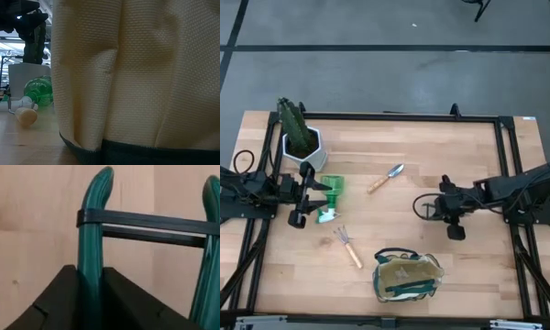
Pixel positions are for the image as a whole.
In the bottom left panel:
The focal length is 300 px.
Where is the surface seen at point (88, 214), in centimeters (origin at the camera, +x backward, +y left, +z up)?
(-11.1, 0.8, 1.2)

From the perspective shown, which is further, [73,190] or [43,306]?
[73,190]

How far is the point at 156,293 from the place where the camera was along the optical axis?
0.526 feet

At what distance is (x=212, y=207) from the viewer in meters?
0.12

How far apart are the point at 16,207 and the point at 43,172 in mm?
26

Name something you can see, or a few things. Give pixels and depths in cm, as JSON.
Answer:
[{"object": "pruning shears", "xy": [158, 263], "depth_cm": 16.3}]

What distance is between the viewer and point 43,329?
6.3cm

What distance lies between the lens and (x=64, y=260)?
0.16 metres

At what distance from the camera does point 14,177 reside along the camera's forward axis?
0.551 ft

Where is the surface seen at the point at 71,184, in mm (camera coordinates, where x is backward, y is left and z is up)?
(-169, 22, 36)

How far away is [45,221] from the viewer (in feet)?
0.54

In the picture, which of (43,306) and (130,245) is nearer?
(43,306)

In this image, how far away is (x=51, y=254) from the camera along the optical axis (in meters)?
0.16

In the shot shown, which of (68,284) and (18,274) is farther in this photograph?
(18,274)

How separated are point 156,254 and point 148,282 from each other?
1.5cm

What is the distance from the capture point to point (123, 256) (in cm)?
16.3

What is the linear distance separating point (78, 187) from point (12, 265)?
0.185 ft
